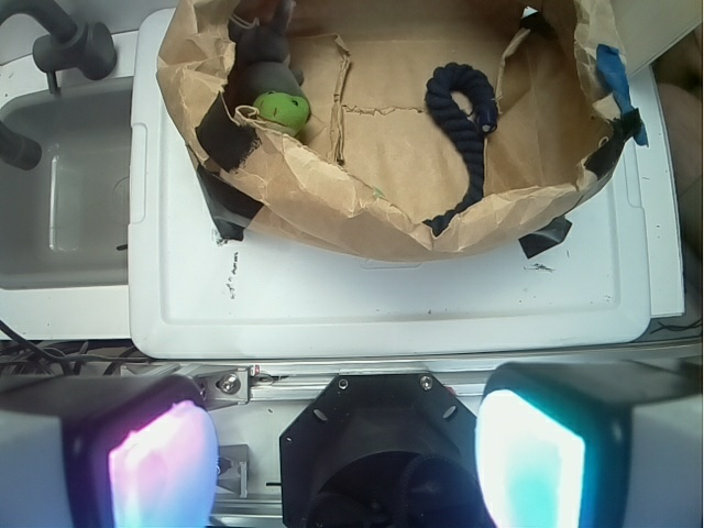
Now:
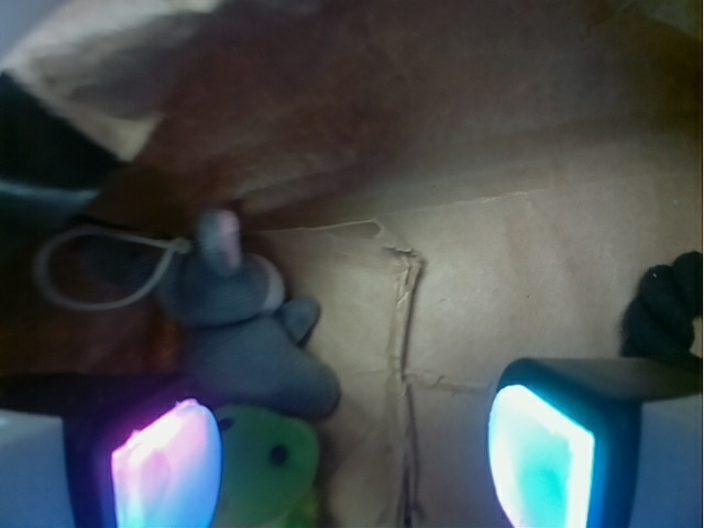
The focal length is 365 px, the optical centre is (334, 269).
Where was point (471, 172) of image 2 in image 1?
[376, 29]
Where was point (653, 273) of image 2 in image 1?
[438, 68]
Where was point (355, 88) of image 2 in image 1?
out of view
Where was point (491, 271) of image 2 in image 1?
[379, 68]
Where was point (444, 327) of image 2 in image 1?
[359, 88]
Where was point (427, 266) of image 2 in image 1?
[353, 65]
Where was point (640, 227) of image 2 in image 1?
[438, 58]
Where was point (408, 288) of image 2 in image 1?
[345, 70]
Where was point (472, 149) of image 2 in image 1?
[377, 19]
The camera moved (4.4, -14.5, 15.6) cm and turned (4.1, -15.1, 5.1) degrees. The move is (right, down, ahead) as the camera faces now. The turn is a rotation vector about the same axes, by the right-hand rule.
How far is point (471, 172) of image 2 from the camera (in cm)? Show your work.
Match in image 1: (376, 29)
Lens distortion: too large to triangulate
Depth by eye: about 12.5 cm
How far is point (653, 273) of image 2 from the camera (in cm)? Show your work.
Match in image 1: (438, 68)
Lens distortion: too large to triangulate
Depth by eye: about 9.7 cm
